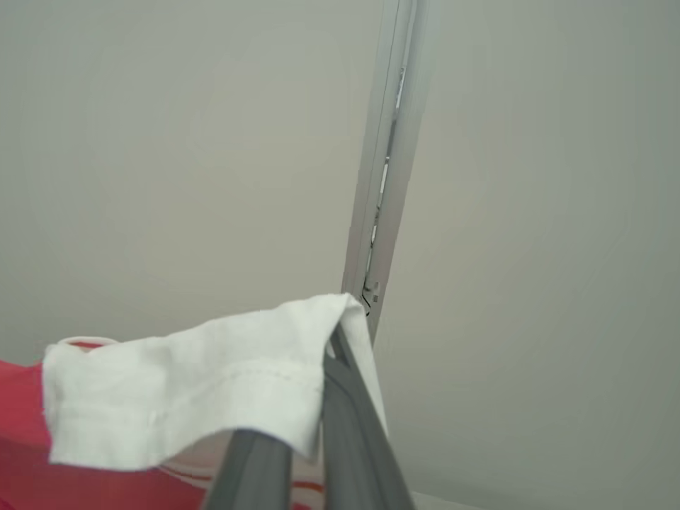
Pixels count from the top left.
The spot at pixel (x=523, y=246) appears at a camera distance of 52.0 cm.
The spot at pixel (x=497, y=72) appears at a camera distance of 47.3 cm.
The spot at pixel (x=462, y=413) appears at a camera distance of 60.8 cm.
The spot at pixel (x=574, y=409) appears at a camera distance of 56.5 cm.
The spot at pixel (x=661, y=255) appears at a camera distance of 48.8 cm.
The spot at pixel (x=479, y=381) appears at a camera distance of 58.6 cm.
